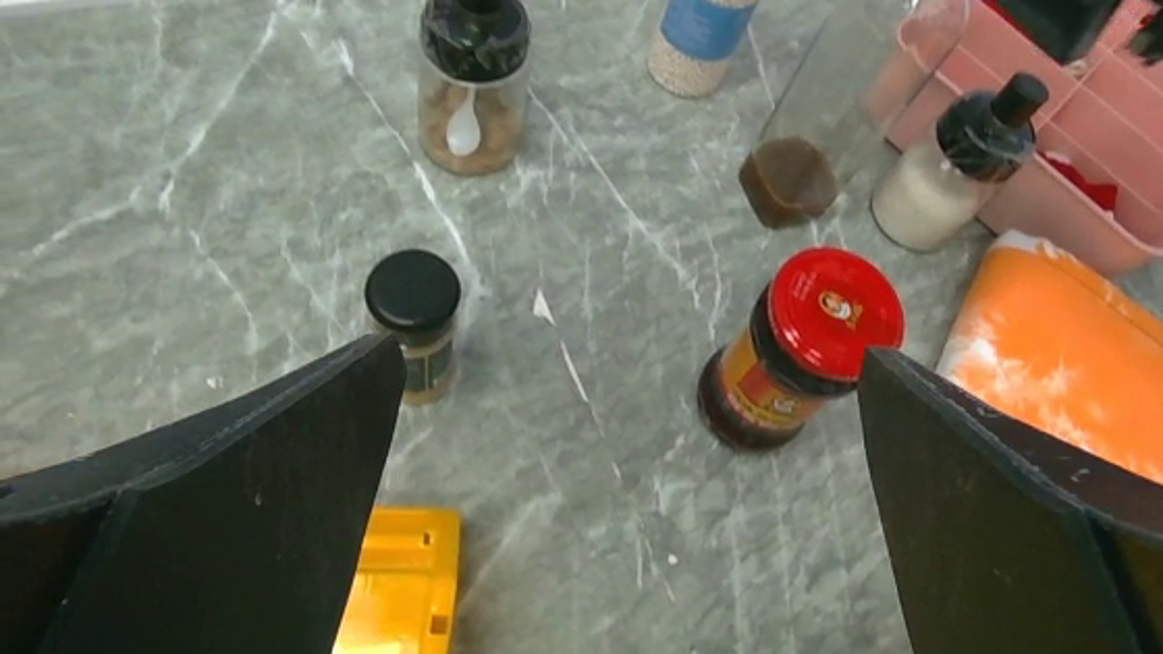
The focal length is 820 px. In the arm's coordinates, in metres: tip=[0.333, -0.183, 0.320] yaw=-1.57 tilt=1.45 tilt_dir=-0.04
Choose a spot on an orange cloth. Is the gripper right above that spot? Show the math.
Orange cloth: pixel (1049, 345)
Where the gripper would land: (494, 615)
Offset right in the image ≈ 0.324 m
Offset up in the image ≈ 0.166 m
Image right, in the arm's axes = (cos(yaw), sin(yaw)) = (cos(-1.57), sin(-1.57)) = (0.001, -1.000)
Image up, in the arm's axes = (-sin(yaw), cos(yaw)) = (1.000, 0.001)
Move = offset right × image right + offset up × image up = 0.324 × (0.001, -1.000) + 0.166 × (1.000, 0.001) = (0.166, -0.324) m
New position = tip + move = (0.333, -0.183) + (0.166, -0.324) = (0.499, -0.507) m
Length of the move = √(0.166² + (-0.324)²) = 0.364 m
Lined up (within 0.02 m)? 0.364 ≥ 0.02, so no
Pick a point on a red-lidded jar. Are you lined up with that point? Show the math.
Red-lidded jar: pixel (827, 308)
Where the gripper would land: (494, 615)
Offset right in the image ≈ 0.126 m
Offset up in the image ≈ 0.116 m
Image right, in the arm's axes = (cos(yaw), sin(yaw)) = (cos(-1.57), sin(-1.57)) = (0.001, -1.000)
Image up, in the arm's axes = (-sin(yaw), cos(yaw)) = (1.000, 0.001)
Move = offset right × image right + offset up × image up = 0.126 × (0.001, -1.000) + 0.116 × (1.000, 0.001) = (0.116, -0.126) m
New position = tip + move = (0.333, -0.183) + (0.116, -0.126) = (0.449, -0.309) m
Length of the move = √(0.116² + (-0.126)²) = 0.171 m
Lined up (within 0.02 m)? 0.171 ≥ 0.02, so no
